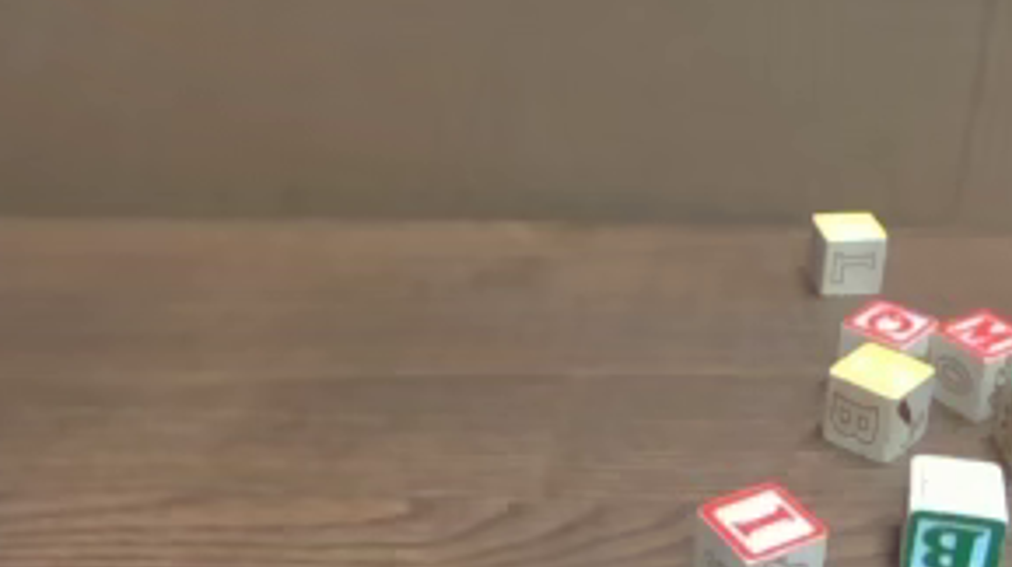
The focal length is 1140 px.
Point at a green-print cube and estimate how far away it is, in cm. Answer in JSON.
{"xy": [957, 498], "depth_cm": 35.7}
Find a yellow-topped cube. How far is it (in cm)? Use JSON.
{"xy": [880, 379], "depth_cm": 41.8}
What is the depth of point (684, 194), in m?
0.621
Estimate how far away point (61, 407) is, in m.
0.453
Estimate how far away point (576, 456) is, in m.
0.427
